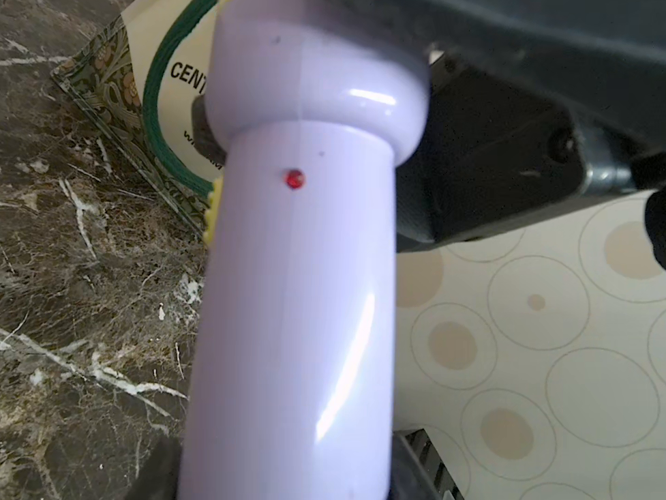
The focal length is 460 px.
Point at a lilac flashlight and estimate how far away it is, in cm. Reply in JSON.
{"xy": [298, 325], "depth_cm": 7.1}
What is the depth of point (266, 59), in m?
0.08
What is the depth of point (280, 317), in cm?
7.2
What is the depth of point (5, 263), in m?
0.30
